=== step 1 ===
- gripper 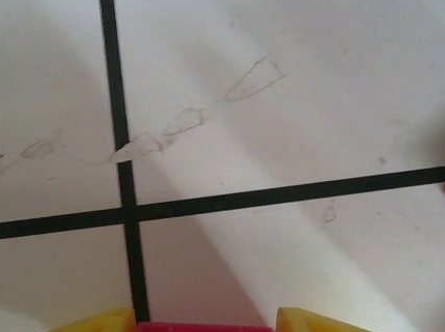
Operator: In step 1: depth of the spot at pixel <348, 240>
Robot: 10.0 cm.
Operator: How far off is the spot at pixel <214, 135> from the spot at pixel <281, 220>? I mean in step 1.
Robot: 2.7 cm.
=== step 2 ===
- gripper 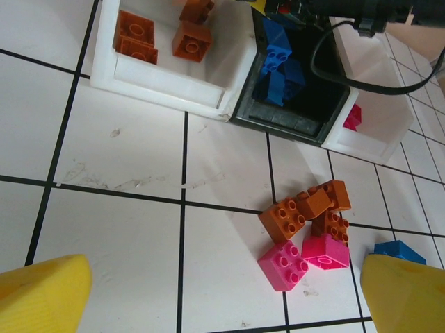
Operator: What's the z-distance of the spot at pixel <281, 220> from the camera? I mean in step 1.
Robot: 10.0 cm.
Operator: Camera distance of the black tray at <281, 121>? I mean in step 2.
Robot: 28.1 cm.
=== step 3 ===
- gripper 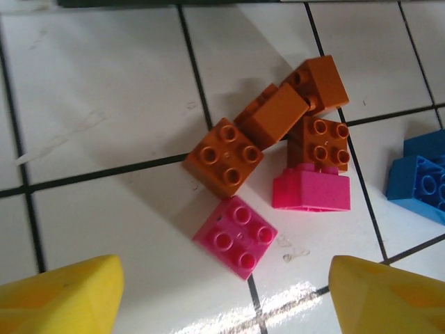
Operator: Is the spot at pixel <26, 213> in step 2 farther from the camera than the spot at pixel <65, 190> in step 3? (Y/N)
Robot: Y.
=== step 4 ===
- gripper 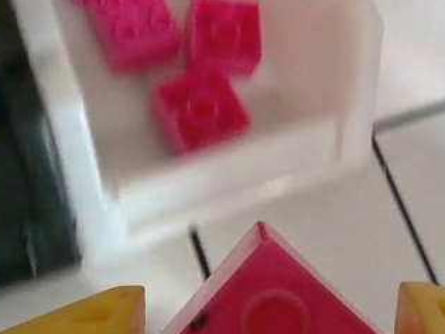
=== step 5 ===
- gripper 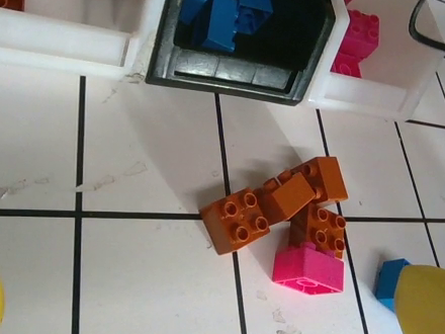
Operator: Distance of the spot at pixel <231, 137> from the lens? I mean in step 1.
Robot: 10.2 cm.
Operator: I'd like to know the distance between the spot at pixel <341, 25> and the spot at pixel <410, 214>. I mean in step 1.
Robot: 5.1 cm.
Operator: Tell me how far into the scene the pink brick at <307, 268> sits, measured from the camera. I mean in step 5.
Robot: 25.0 cm.
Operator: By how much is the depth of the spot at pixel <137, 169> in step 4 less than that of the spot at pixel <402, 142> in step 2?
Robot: 23.9 cm.
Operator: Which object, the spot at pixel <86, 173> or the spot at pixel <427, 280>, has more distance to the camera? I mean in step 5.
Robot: The spot at pixel <86, 173>.
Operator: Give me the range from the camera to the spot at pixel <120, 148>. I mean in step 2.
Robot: 22.5 cm.
